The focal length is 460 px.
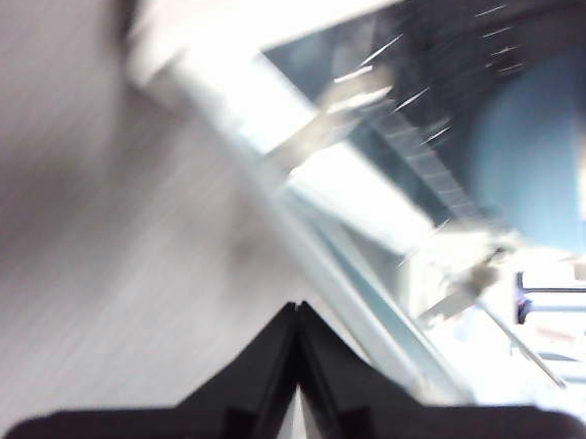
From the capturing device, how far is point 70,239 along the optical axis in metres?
0.183

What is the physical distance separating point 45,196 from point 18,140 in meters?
0.022

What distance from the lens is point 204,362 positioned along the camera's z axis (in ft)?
0.772

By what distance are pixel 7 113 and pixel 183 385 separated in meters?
0.139

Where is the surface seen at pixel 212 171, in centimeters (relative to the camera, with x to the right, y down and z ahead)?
(-4.3, -2.6, 24.9)

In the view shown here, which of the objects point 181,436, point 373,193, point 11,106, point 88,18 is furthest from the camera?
point 373,193

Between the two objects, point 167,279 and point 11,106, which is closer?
point 11,106

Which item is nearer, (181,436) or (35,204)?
(181,436)

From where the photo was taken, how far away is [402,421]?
55 mm

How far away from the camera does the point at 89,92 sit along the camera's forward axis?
192 mm

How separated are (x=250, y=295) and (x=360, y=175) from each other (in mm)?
96

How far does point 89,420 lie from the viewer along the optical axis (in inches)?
2.21

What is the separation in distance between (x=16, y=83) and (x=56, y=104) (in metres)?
0.015

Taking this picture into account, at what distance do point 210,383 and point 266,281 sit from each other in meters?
0.195

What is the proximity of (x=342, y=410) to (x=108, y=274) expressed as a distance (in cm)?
14.8

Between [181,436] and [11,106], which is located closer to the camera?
[181,436]

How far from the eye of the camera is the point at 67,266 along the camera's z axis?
181 mm

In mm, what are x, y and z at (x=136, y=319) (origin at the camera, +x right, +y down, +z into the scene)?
(-69, 44, 204)

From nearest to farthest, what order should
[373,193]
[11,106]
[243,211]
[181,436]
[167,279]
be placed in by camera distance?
[181,436] → [11,106] → [167,279] → [243,211] → [373,193]

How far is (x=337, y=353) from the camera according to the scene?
9.8 centimetres

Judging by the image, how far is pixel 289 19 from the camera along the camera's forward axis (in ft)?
0.499

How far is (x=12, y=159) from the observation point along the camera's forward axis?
167 mm

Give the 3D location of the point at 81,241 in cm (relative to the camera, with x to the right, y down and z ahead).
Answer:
(-8.4, 0.9, 18.6)
